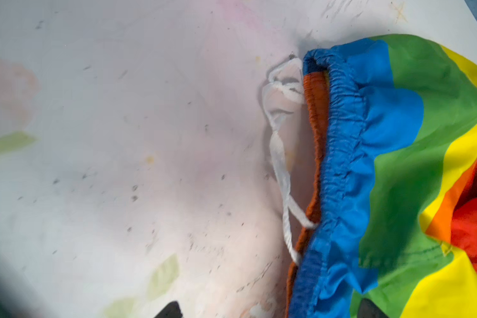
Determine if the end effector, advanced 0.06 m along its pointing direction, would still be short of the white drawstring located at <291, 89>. Yes.
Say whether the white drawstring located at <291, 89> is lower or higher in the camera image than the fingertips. Higher.
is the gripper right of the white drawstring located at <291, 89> No.
